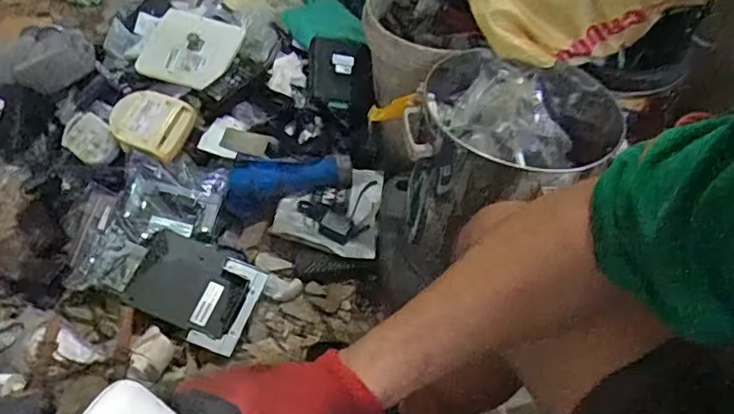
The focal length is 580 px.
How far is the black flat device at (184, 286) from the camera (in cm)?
101.3
